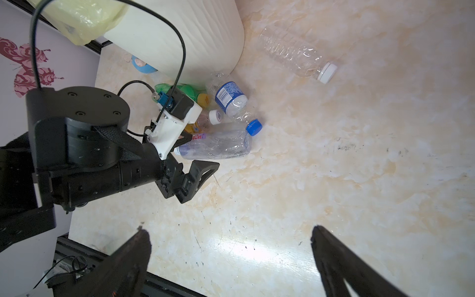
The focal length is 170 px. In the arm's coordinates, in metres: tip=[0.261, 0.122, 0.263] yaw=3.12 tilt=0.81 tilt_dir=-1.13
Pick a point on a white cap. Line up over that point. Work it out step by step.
White cap: pixel (327, 73)
Going straight down, the gripper lands at: (285, 199)
Gap right in the picture ≈ 0.093 m
Gap up in the picture ≈ 0.204 m
Picture right, in the arm's axes = (cos(yaw), sin(yaw)) = (cos(3.12), sin(3.12)) = (-1.000, 0.022)
Picture up, in the arm's axes = (-sin(yaw), cos(yaw)) = (-0.022, -1.000)
Move = gap right × picture right + gap up × picture up = 0.093 × (-1.000, 0.022) + 0.204 × (-0.022, -1.000) = (-0.097, -0.202) m
New position = tip + move = (0.261, 0.122) + (-0.097, -0.202) = (0.164, -0.080) m
Length of the move = √((-0.097)² + (-0.202)²) = 0.224 m
Already lined up (within 0.02 m)? 0.224 ≥ 0.02, so no
